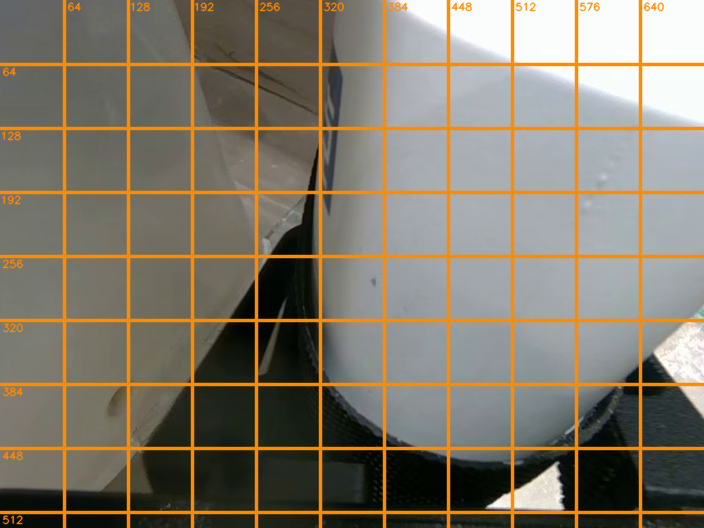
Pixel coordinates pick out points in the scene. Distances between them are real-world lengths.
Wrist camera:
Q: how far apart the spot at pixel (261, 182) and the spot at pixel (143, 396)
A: About 19.7 cm.
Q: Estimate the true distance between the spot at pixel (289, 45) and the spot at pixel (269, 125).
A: About 6.6 cm.
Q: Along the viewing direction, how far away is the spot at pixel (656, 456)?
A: About 7.1 cm.
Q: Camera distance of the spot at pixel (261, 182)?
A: About 36.4 cm.
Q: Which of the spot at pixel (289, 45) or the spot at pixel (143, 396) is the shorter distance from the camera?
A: The spot at pixel (143, 396).
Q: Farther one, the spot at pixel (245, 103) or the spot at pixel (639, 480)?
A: The spot at pixel (245, 103).
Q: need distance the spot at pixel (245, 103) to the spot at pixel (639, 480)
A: About 42.2 cm.
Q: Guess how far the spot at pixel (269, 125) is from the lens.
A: About 41.3 cm.
